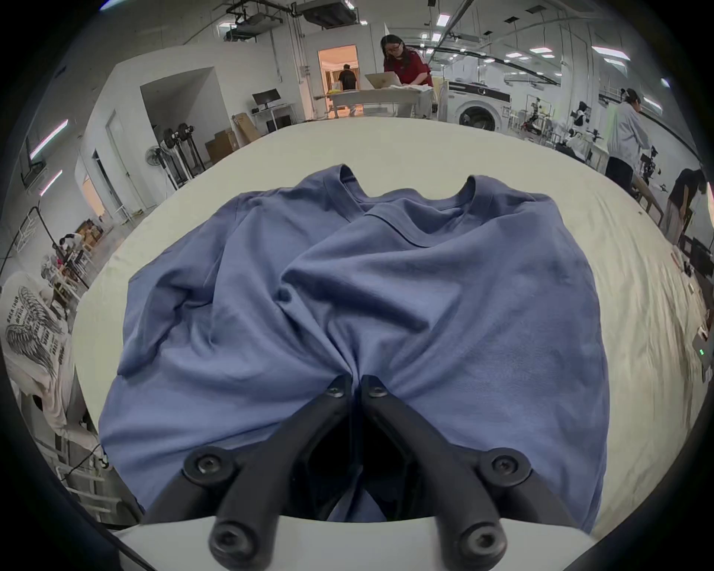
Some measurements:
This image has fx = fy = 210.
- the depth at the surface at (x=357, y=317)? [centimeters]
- roughly 18.0 cm
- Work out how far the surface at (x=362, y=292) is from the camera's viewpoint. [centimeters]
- roughly 17.6 cm
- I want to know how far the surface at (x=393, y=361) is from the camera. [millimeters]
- roughly 157 mm
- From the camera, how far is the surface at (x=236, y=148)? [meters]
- roughly 3.748 m
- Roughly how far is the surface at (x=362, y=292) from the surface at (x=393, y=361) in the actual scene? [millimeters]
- roughly 62 mm
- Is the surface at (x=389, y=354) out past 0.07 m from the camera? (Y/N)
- Y
